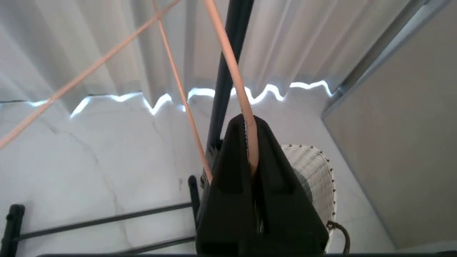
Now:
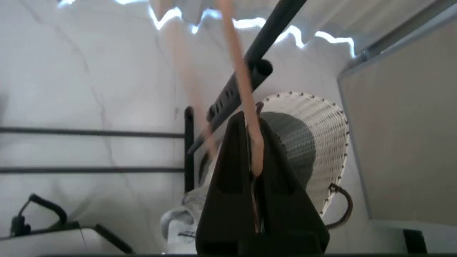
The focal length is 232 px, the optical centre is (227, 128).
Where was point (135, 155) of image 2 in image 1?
[149, 232]
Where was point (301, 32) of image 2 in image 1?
[278, 87]
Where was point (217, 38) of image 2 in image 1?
[205, 110]
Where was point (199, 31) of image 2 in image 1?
[188, 108]
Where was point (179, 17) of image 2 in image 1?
[170, 101]
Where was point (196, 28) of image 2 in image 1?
[185, 106]
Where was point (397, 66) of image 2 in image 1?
[366, 96]
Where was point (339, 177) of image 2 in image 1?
[334, 213]
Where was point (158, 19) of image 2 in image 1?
[152, 106]
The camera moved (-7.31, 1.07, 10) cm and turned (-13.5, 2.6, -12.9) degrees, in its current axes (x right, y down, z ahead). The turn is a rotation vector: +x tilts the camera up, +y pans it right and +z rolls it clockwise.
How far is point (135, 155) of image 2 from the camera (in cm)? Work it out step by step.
Same point in image 1: (149, 232)
Lens distortion: small
Corrected for the turn = (149, 232) rotated by (13.5, -2.6, 12.9) degrees = (128, 154)
Disparity in x = 128 - 135 = -7 px, too small to triangulate
Depth by eye ≈ 91.3 cm
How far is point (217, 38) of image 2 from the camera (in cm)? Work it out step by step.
Same point in image 1: (205, 110)
Lens distortion: small
Corrected for the turn = (205, 110) rotated by (13.5, -2.6, 12.9) degrees = (204, 47)
Disparity in x = 204 - 217 = -13 px
Pixels from centre = 204 - 227 = -23 px
Depth = (focal length * move right - pixels from centre * move ahead) / disparity = (232 * (-7.31) - (-23) * 10) / (-13) = (-1695.92 - (-230)) / (-13) = -1465.92 / (-13) = 112.8 cm
